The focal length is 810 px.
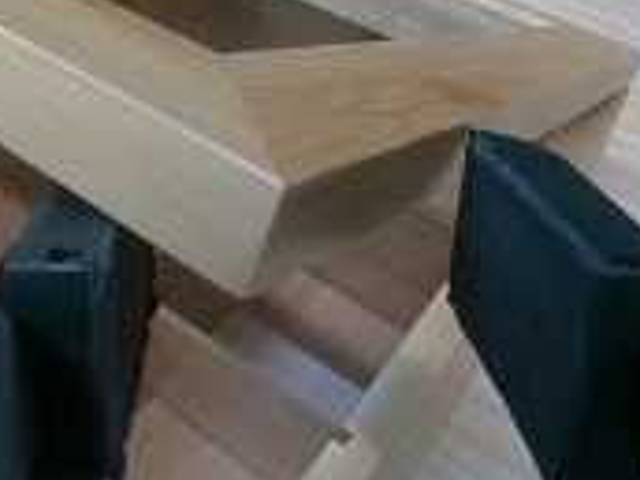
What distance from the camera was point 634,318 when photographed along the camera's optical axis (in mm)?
76

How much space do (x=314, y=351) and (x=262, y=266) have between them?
205mm

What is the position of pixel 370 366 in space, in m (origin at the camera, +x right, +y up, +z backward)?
(0.016, -0.041, -0.277)

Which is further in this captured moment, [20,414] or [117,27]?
[117,27]

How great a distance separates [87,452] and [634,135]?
0.323m

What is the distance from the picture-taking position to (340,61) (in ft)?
0.394

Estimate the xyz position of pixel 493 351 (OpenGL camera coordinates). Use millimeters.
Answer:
(19, -12, -95)

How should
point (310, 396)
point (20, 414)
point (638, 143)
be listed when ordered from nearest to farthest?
1. point (20, 414)
2. point (310, 396)
3. point (638, 143)

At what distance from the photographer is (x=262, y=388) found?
0.204 m

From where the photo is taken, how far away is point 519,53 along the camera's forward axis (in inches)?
7.41

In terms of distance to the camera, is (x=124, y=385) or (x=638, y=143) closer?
(x=124, y=385)

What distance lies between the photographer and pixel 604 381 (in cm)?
7.8

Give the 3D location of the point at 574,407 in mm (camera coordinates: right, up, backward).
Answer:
(23, -15, -80)

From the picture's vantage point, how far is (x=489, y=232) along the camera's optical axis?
0.094 meters

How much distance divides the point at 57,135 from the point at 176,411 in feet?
0.627

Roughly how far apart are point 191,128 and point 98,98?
11mm

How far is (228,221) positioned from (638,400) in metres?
0.041

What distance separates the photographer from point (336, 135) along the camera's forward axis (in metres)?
0.088

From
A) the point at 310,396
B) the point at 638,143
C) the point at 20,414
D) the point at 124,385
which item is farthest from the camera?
the point at 638,143

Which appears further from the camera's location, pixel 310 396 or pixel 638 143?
pixel 638 143

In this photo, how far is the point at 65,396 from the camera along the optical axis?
0.238 ft

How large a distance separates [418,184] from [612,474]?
0.131 ft

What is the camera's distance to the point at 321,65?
0.370 feet
